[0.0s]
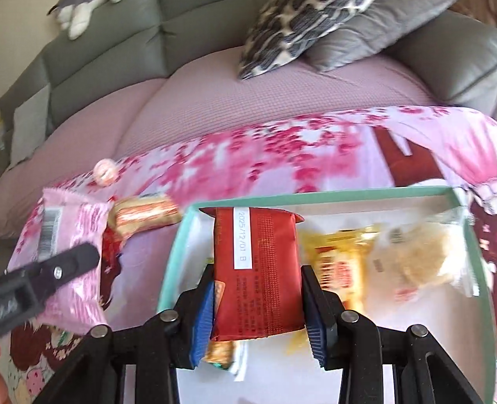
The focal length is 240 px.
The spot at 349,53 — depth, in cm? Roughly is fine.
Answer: 39 centimeters, roughly.
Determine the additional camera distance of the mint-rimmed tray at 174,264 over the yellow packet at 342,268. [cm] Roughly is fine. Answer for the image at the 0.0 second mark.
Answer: Around 7 centimeters deeper.
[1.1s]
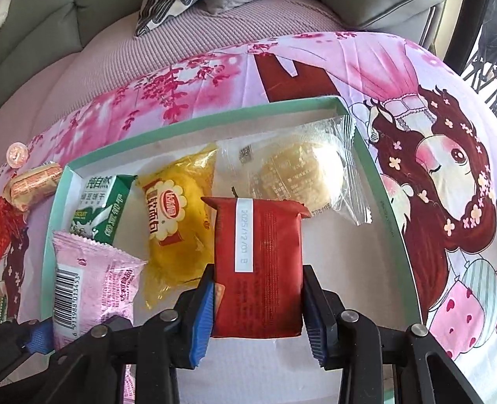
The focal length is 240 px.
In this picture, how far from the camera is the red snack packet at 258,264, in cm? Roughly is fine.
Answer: Its depth is about 10 centimeters.
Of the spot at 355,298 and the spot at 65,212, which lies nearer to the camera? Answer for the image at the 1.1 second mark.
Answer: Closer: the spot at 355,298
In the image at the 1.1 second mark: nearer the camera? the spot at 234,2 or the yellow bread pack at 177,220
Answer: Closer: the yellow bread pack at 177,220
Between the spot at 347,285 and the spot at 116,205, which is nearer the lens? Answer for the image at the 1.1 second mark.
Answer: Pretty sure it's the spot at 347,285.
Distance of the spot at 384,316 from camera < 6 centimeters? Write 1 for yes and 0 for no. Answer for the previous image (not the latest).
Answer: 0
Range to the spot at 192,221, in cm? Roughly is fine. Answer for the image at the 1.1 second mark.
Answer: 14 centimeters, roughly.
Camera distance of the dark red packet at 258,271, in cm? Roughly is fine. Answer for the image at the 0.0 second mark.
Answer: Depth: 10 centimeters.
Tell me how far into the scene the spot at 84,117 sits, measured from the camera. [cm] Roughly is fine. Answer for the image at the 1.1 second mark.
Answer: I'd say 29 centimeters.
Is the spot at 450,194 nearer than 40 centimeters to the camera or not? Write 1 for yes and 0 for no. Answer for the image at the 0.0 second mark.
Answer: 1
